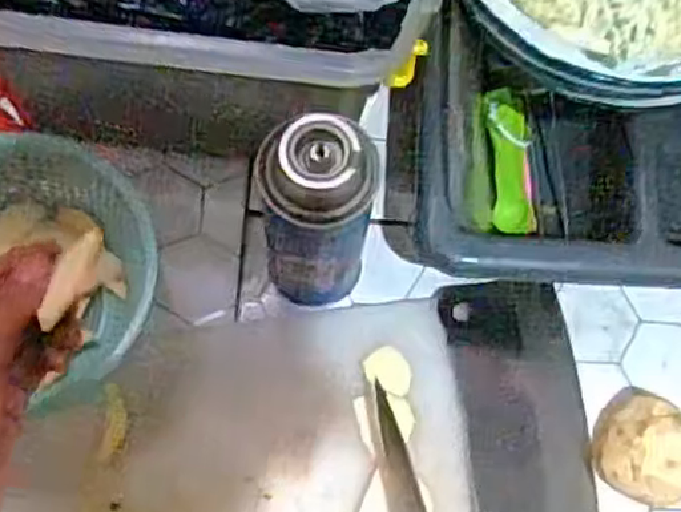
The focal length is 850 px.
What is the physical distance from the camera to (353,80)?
0.47 metres

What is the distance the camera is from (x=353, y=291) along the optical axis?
601 millimetres

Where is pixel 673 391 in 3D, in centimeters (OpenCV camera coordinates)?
(22.6, 9.2, 58.5)

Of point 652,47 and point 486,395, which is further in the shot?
point 486,395

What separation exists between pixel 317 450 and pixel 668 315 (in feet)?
0.86

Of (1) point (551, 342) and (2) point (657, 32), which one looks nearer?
(2) point (657, 32)

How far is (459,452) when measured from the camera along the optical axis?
0.56m

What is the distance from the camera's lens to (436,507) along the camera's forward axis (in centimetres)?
55.3

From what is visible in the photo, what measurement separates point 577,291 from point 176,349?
0.28 meters

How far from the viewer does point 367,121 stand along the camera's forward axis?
64.0 cm

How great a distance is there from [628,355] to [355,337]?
18.8 centimetres

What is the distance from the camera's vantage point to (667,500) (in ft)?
1.75

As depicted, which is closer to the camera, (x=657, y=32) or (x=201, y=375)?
(x=657, y=32)

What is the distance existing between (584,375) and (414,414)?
0.399 ft

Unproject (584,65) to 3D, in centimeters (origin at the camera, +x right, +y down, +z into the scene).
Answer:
(13.4, -10.4, 47.7)

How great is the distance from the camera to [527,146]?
0.60 m

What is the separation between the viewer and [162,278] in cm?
59.2

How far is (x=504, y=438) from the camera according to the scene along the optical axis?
560 mm

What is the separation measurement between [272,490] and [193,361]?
0.10 meters

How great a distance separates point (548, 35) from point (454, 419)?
248 millimetres

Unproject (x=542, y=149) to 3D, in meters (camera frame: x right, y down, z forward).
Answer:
(0.139, -0.073, 0.596)
